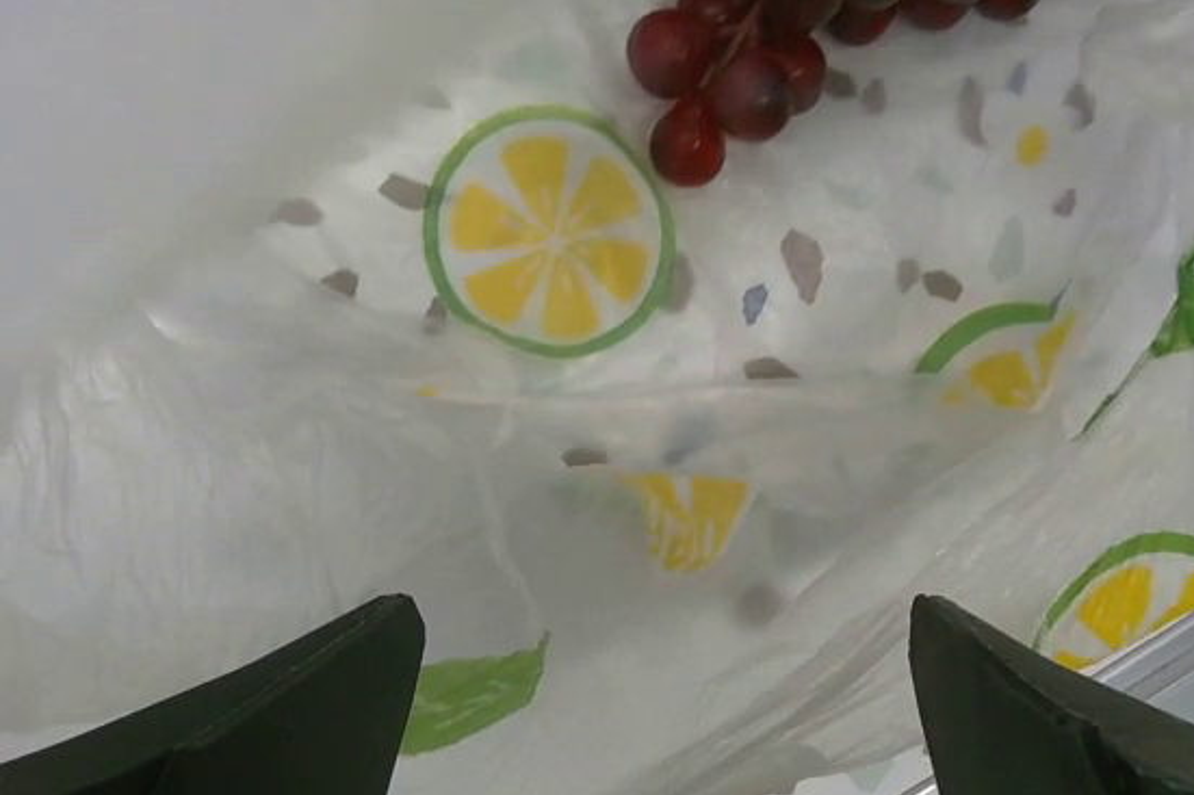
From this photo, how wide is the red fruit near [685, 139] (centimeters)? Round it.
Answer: 2 cm.
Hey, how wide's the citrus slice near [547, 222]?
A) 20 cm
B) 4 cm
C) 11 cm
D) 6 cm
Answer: D
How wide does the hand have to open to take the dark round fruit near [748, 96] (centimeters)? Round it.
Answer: 2 cm.
